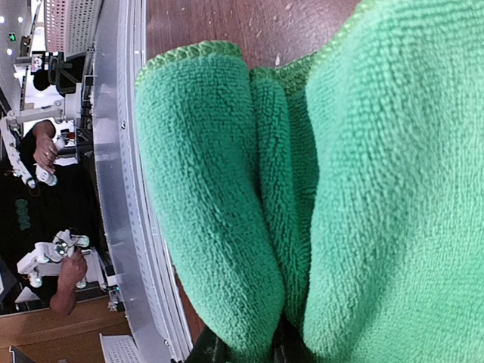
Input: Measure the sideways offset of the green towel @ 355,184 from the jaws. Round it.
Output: 2 centimetres to the right.
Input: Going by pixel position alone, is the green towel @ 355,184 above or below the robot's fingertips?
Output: Above.
